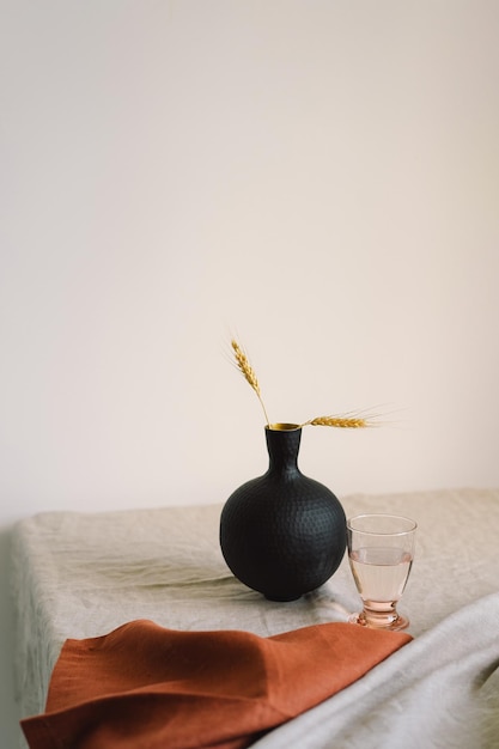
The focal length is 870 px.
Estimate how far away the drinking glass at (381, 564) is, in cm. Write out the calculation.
Edges: (383, 514), (373, 627)
True span: about 13.8 cm
Apparent span = sqrt((383 - 373)^2 + (627 - 514)^2) = 113 px
Distance from the camera = focal length * true span / apparent span = 870 * 13.8 / 113 = 106.2 cm
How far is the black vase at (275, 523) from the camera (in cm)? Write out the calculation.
Edges: (284, 424), (284, 601)
True span: about 22.4 cm
Apparent span = 601 - 424 = 177 px
Distance from the camera = focal length * true span / apparent span = 870 * 22.4 / 177 = 110.1 cm
